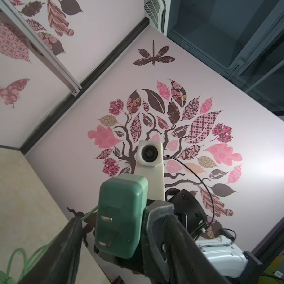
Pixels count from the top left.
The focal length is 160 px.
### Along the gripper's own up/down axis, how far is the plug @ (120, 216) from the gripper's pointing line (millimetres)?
up 3 mm

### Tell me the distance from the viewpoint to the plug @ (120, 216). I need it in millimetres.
96 mm

